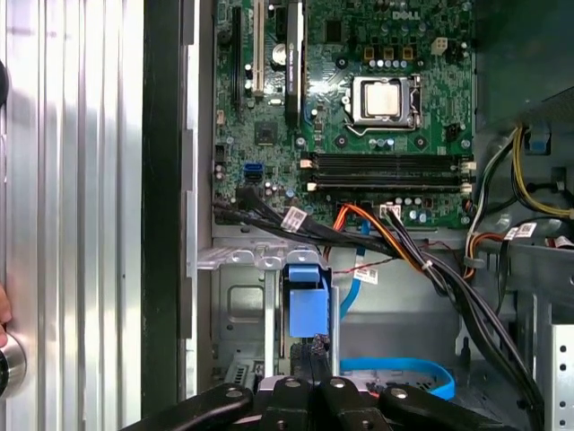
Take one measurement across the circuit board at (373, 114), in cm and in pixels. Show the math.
Physical size ≈ 24.3 cm
Opposite edges: (215, 114), (473, 114)
Size in the image = 473 - 215 = 258 px
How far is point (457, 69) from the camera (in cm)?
33.5
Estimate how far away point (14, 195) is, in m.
0.35
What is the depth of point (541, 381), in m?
0.21
